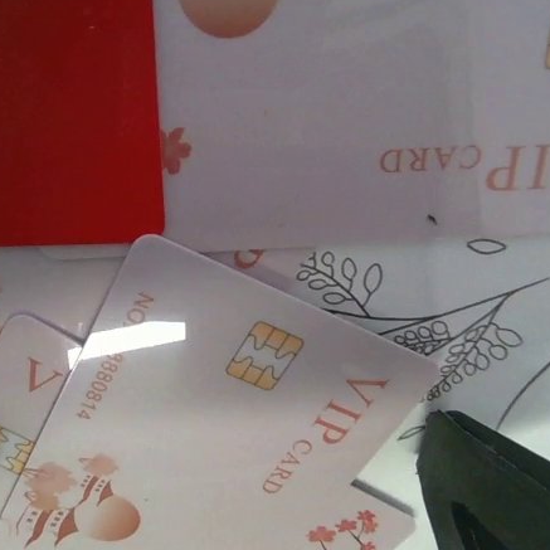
gripper move toward the white-faced VIP card located at (x=235, y=398) (cm; count right and down and forward as positive):
[0, -1, 0]
